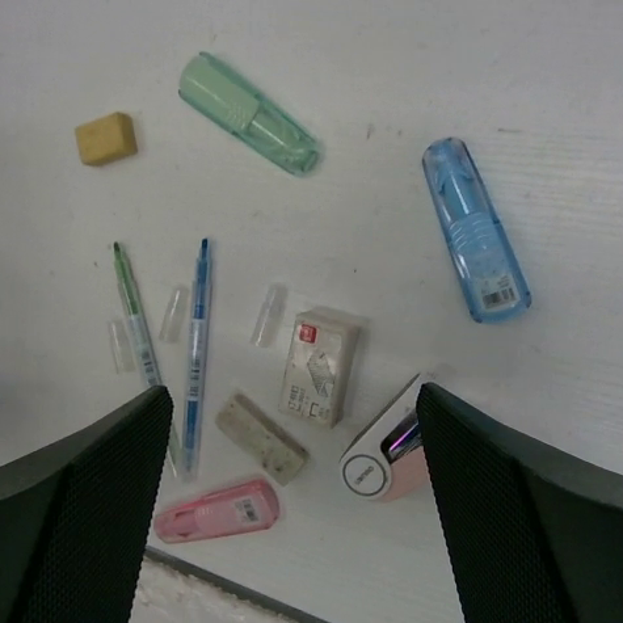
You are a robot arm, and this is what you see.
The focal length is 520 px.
Prompt: The gripper tips — how far from the blue pen at (196, 348)?
Response: About 156 millimetres.

Prompt: How far ahead of the fingertips is the blue marker at (475, 230), measured along the gripper's pointing direction?
Response: Approximately 93 millimetres.

Prompt: How far should you strafe to line up with the green pen at (138, 328)?
Response: I'd say 95 millimetres left.

Prompt: How far off are the gripper fingertips from the white sleeved eraser at (319, 367)?
Response: My estimate: 108 millimetres.

Prompt: How far should the hand move laterally to line up with the pink-white tape dispenser?
Response: My estimate is 41 millimetres right.

Prompt: What's the distance to the pink marker at (218, 510) from the camera position?
Response: I'd estimate 296 millimetres.

Prompt: The distance from the gripper fingertips to the green marker at (249, 114) is what?
Response: That's about 164 millimetres.

